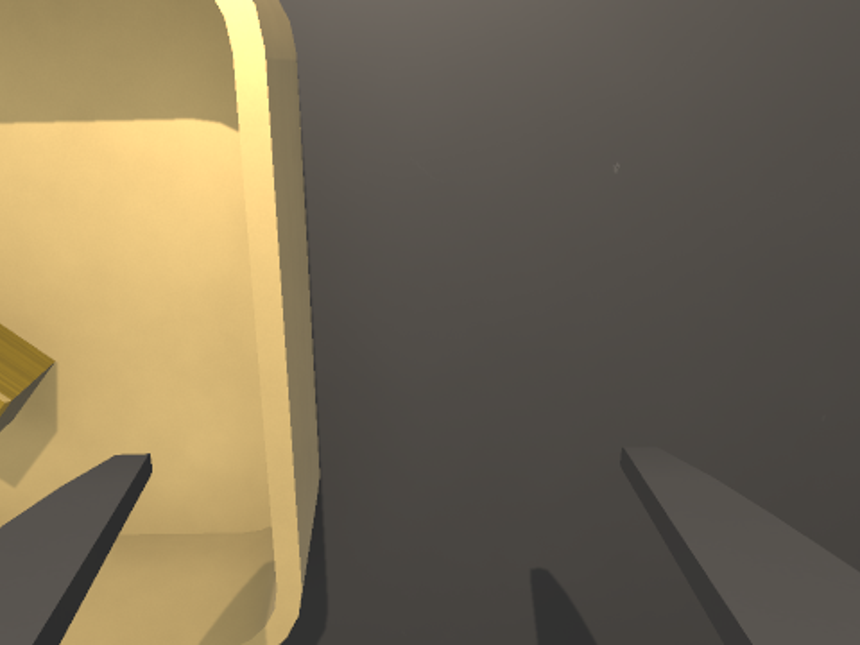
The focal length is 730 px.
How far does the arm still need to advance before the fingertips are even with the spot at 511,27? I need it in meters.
Roughly 0.152 m ahead of the tips.
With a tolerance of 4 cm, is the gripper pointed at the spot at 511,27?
No.
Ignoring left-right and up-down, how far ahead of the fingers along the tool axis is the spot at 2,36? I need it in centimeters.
The spot at 2,36: 15.0 cm.
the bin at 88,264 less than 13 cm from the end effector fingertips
No.
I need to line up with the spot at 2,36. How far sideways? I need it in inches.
About 5.0 in to the left.
